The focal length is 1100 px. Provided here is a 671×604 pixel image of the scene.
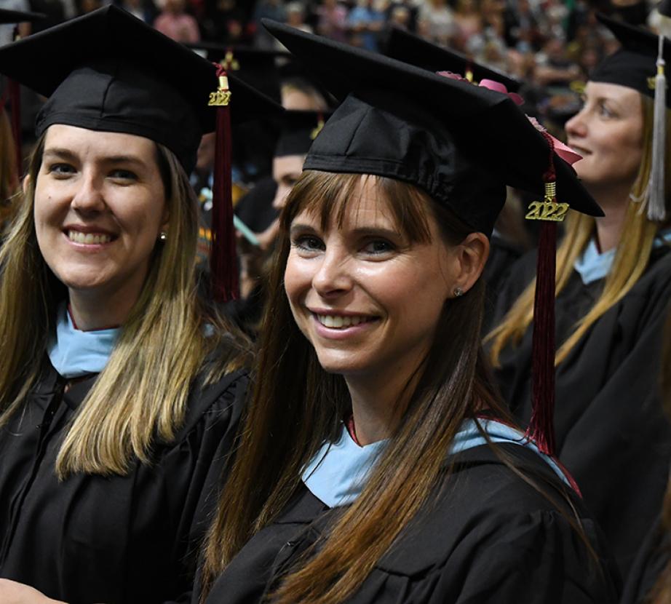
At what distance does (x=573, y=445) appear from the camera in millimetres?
3445

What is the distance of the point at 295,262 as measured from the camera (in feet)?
6.59

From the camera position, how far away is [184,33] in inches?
422

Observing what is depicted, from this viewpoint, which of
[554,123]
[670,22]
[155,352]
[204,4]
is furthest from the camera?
[204,4]

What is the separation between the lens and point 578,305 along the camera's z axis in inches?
150

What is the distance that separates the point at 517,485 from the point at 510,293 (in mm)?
2502

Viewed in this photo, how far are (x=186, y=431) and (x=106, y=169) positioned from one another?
0.64 m

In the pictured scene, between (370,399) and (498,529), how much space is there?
41 centimetres

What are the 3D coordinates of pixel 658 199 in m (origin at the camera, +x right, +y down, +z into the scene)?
(1.04, -0.33, 3.52)

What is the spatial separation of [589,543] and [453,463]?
256 millimetres

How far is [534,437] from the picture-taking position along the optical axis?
201cm

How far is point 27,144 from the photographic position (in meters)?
5.76

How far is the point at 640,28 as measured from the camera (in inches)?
148

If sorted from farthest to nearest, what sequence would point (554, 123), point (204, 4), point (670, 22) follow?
1. point (204, 4)
2. point (554, 123)
3. point (670, 22)

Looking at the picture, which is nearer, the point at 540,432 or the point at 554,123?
the point at 540,432

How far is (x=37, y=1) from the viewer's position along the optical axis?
9.08m

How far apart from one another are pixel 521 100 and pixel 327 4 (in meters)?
11.6

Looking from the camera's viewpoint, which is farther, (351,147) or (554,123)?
(554,123)

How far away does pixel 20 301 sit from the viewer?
2.78m

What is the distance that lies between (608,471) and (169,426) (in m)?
1.55

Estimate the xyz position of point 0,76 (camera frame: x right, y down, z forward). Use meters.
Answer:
(-1.19, -0.81, 3.91)

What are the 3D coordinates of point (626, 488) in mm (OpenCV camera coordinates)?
(895, 573, 3365)

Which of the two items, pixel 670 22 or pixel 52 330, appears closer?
pixel 52 330
